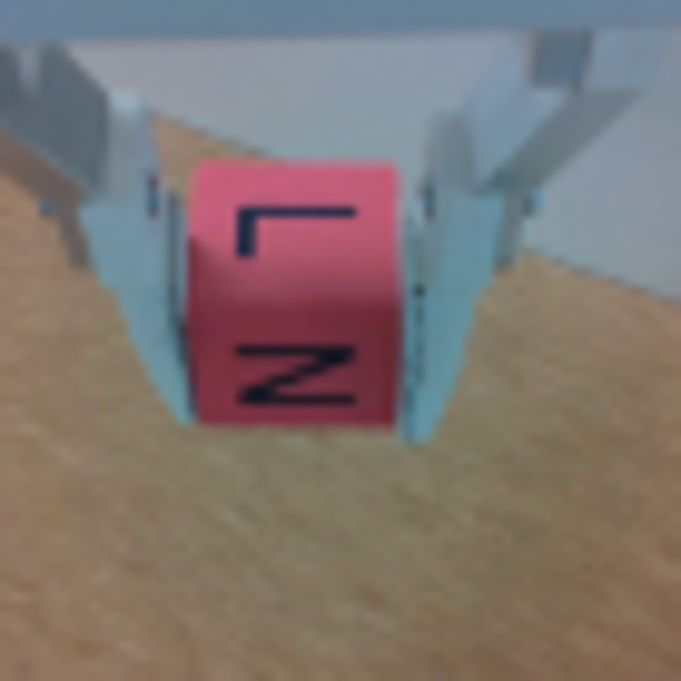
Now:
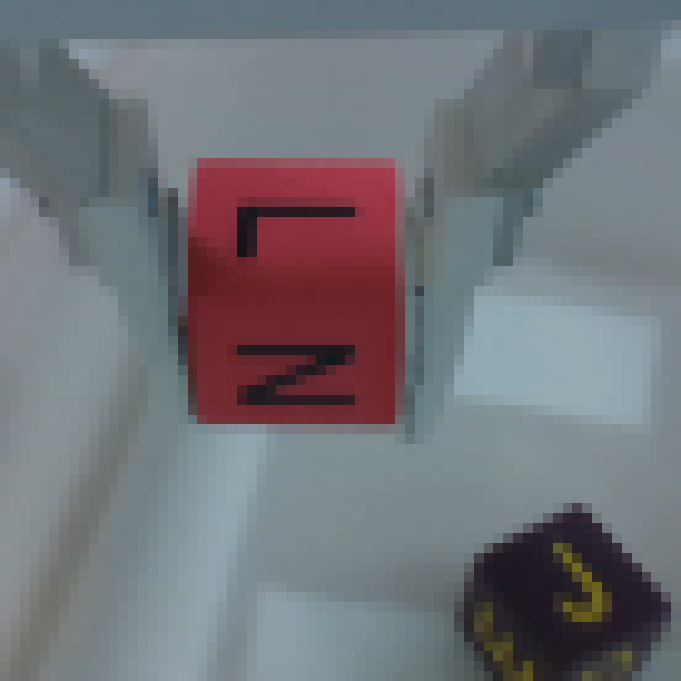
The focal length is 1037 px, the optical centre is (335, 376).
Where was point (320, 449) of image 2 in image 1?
out of view
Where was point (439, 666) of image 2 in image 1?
out of view
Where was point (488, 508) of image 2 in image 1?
out of view
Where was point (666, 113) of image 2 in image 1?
out of view
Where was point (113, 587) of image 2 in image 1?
out of view
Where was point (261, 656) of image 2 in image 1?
out of view
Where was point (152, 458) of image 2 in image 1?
out of view
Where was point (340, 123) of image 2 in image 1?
out of view
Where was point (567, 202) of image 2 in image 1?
out of view
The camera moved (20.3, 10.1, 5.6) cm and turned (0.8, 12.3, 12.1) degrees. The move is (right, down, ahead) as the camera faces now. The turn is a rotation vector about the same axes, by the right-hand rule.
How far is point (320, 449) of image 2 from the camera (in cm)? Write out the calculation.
Same point in image 1: out of view, so can't triangulate
Estimated depth ~ 33.0 cm
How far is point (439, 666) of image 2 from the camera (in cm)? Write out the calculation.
Same point in image 1: out of view, so can't triangulate
Estimated depth ~ 28.5 cm
